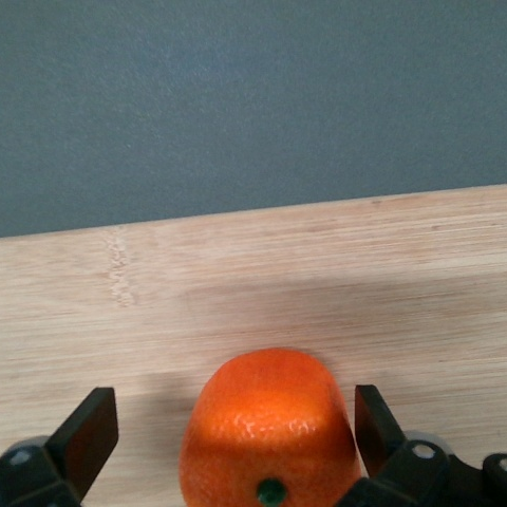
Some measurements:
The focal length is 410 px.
The orange at (267, 443) appears at a camera distance of five inches.
Relative to the gripper, the orange at (267, 443) is on the right.
